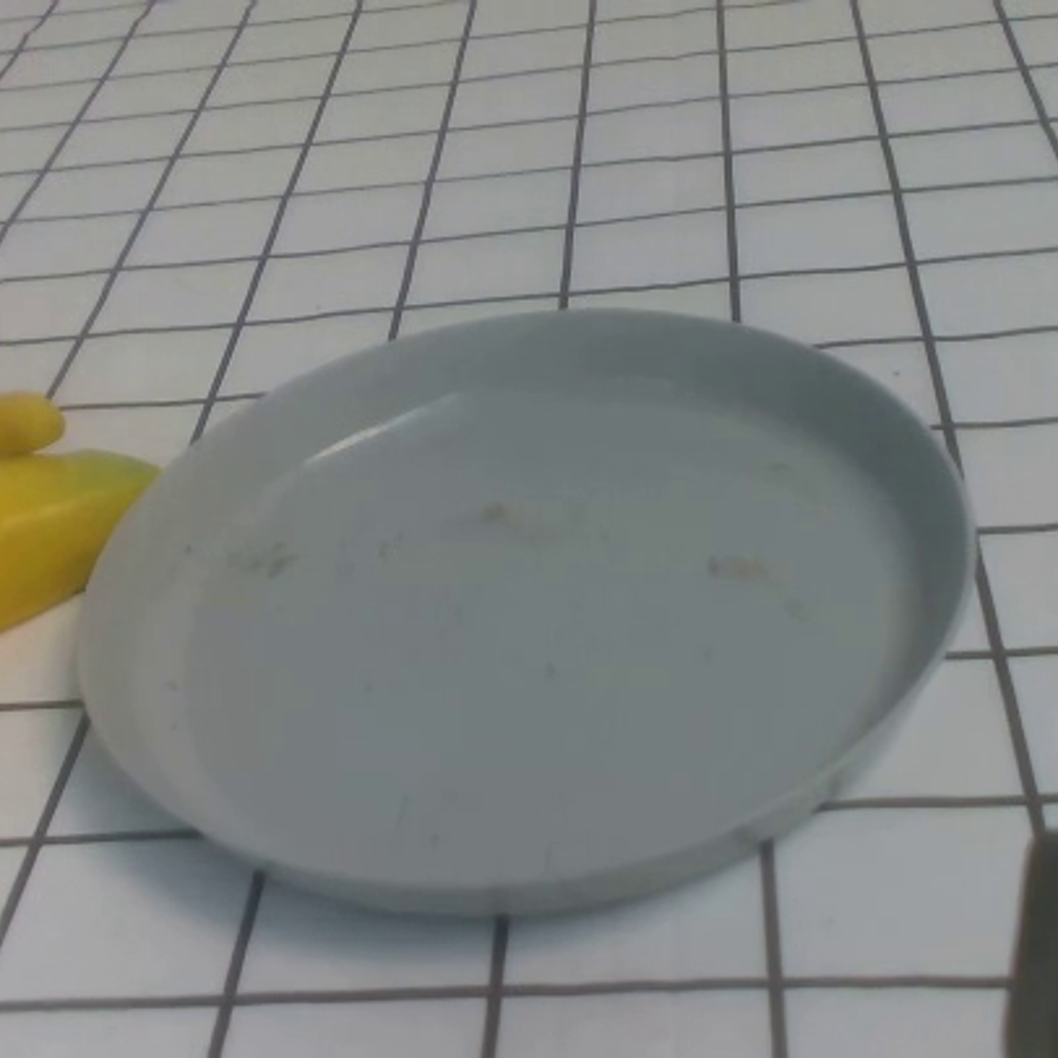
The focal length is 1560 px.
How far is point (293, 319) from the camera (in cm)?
44.6
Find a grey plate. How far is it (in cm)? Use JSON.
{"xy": [525, 613], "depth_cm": 33.8}
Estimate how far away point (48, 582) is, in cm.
35.9
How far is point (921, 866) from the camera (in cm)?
28.0
